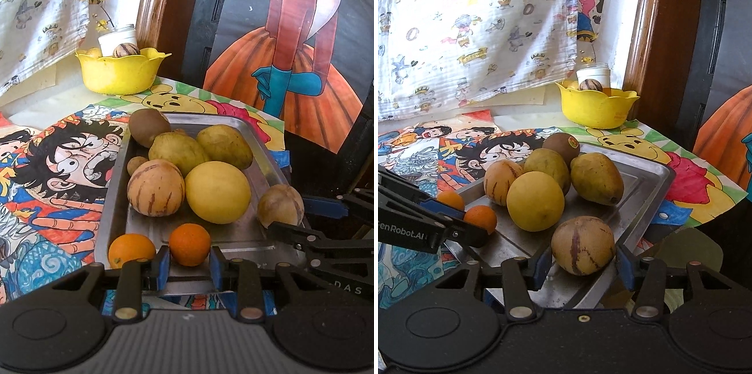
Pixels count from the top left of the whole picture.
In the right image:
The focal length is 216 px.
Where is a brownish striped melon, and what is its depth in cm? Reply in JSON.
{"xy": [583, 248], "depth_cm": 14.8}
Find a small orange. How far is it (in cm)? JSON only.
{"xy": [481, 218], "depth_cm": 18.1}
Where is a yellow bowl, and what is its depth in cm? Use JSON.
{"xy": [596, 108], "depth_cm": 45.0}
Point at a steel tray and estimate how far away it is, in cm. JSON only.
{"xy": [642, 190], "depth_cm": 28.7}
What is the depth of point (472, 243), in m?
0.16
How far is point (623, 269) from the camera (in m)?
0.11
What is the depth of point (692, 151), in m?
0.69
